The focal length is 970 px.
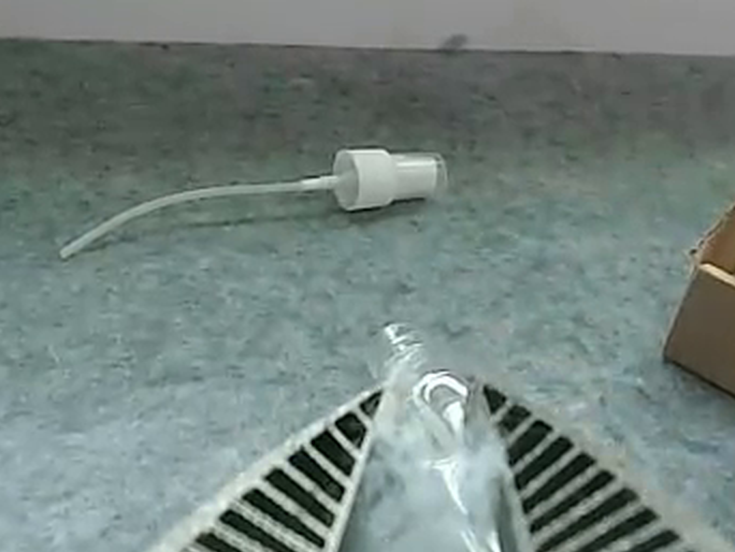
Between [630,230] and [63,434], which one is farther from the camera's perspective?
[630,230]

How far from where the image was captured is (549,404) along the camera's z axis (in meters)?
0.307

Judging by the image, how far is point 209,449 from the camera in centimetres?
27.5

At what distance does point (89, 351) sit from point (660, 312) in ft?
0.655

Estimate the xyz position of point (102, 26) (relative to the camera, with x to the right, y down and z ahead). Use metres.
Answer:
(-0.120, -0.113, 0.453)

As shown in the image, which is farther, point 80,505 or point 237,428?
point 237,428

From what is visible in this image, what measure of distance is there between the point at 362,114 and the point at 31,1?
0.151m

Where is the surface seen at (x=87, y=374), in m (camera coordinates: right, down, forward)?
(-0.081, 0.029, 0.291)

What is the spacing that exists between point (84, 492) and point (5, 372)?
51mm

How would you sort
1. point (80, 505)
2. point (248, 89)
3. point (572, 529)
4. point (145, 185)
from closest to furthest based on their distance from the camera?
point (572, 529), point (80, 505), point (145, 185), point (248, 89)

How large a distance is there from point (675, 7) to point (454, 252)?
0.259 m

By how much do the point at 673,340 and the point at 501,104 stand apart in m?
0.179

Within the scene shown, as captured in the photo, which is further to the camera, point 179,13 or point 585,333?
point 179,13

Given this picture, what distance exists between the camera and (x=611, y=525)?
0.337 ft

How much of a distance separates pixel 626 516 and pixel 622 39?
1.554 ft

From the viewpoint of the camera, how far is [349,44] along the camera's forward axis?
1.613 ft

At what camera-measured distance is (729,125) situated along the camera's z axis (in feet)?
1.596

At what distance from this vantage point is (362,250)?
358 mm

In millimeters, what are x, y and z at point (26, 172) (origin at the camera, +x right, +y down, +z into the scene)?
(-123, -38, 367)

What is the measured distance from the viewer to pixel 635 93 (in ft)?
1.636

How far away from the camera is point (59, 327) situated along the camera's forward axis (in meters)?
0.306

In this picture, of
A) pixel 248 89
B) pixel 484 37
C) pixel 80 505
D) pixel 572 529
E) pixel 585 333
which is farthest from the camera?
pixel 484 37

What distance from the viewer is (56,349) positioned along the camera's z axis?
0.298 metres
